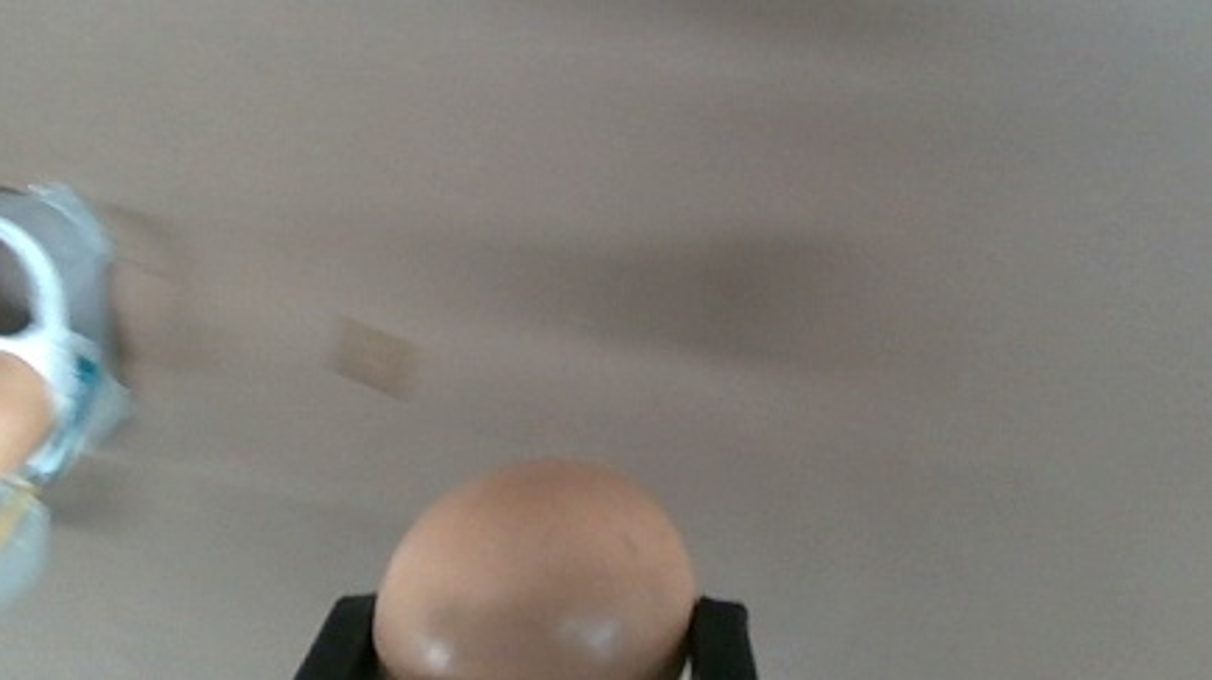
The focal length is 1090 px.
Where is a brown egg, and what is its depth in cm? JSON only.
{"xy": [533, 611], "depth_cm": 13.7}
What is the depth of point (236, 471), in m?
0.405
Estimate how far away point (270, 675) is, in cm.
44.2
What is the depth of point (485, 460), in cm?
38.3
